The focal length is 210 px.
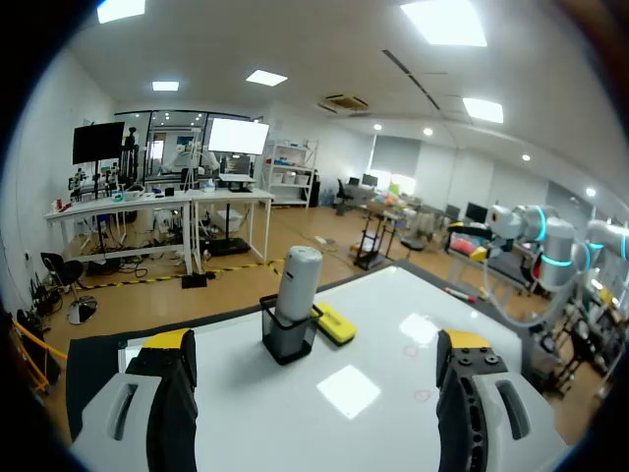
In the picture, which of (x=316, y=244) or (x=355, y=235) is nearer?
(x=316, y=244)

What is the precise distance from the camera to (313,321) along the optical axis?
300 millimetres

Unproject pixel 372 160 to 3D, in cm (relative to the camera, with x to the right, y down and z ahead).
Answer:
(149.1, -230.7, 536.6)

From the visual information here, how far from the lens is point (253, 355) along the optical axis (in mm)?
311

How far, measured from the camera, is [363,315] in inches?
18.76

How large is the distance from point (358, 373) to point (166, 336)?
334 millimetres

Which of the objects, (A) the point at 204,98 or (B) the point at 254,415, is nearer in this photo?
(B) the point at 254,415

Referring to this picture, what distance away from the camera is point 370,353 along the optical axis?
36.2 cm

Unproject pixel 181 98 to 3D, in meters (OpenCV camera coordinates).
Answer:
(-3.362, -3.522, 3.290)

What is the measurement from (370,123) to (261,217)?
3.461 metres

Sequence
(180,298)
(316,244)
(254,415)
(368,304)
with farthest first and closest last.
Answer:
(316,244)
(180,298)
(368,304)
(254,415)

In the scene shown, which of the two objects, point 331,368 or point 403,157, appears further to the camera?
point 403,157

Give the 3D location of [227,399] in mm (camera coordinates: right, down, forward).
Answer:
(-133, 227, 217)

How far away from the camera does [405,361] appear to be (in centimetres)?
34.5

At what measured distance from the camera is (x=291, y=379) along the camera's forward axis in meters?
0.283

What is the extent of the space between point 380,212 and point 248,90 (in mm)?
3772

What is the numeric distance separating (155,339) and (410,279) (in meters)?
0.746

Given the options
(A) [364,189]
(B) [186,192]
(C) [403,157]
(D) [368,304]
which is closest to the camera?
(D) [368,304]

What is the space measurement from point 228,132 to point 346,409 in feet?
7.451

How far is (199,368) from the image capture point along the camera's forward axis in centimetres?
25.0

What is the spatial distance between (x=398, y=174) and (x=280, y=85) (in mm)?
3548

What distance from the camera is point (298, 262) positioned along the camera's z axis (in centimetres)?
25.8

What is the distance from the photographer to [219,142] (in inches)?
69.11
